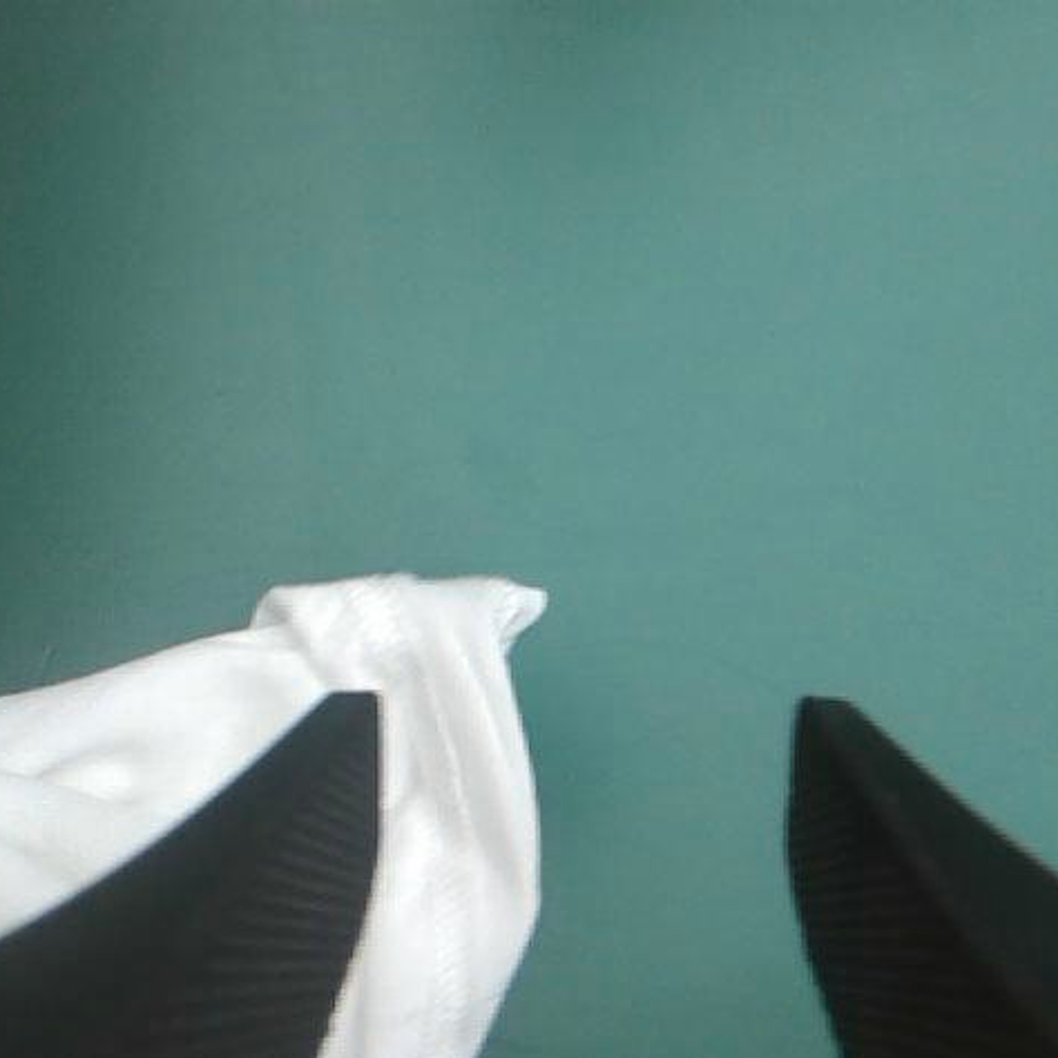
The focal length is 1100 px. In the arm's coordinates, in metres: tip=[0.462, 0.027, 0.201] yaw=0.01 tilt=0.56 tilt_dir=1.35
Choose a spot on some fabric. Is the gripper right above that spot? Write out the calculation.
Fabric: at (5, 802)
Where the gripper would land: (508, 736)
Gap right in the picture ≈ -0.087 m
Gap up in the picture ≈ -0.012 m
Picture right, in the arm's axes = (cos(yaw), sin(yaw)) = (cos(0.01), sin(0.01)) = (1.000, 0.010)
Picture up, in the arm's axes = (-sin(yaw), cos(yaw)) = (-0.010, 1.000)
Move = gap right × picture right + gap up × picture up = -0.087 × (1.000, 0.010) + (-0.012) × (-0.010, 1.000) = (-0.087, -0.013) m
Goal = tip + move = (0.462, 0.027) + (-0.087, -0.013) = (0.375, 0.014) m
Length of the move = √((-0.087)² + (-0.013)²) = 0.088 m
Lined up (within 0.02 m)? 0.088 ≥ 0.02, so no
